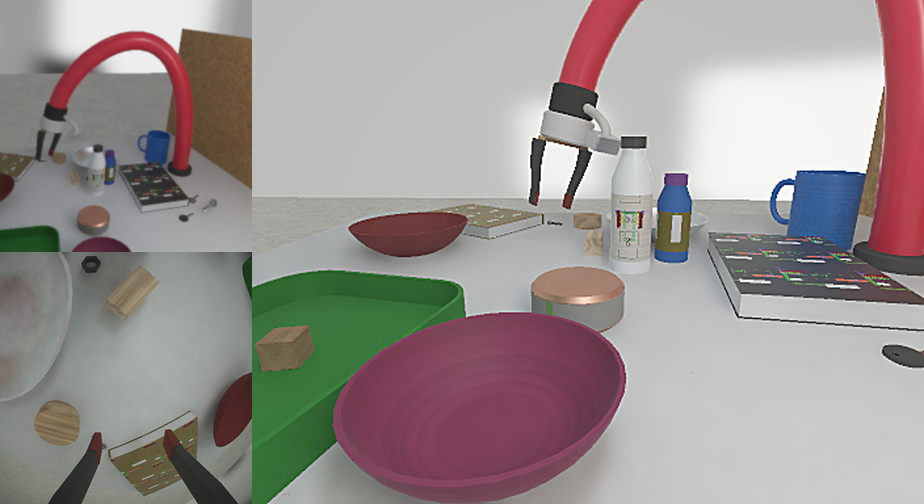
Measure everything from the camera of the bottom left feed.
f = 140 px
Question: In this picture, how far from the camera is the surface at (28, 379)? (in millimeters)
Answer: 100 millimeters.

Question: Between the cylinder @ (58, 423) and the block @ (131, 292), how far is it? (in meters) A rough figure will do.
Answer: 0.14 meters.

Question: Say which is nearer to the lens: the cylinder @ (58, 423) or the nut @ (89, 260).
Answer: The nut.

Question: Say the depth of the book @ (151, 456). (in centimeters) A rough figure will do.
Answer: 18 centimeters.

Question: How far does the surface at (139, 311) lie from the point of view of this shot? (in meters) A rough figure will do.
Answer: 0.13 meters.

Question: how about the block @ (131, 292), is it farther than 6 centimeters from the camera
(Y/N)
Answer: Y.

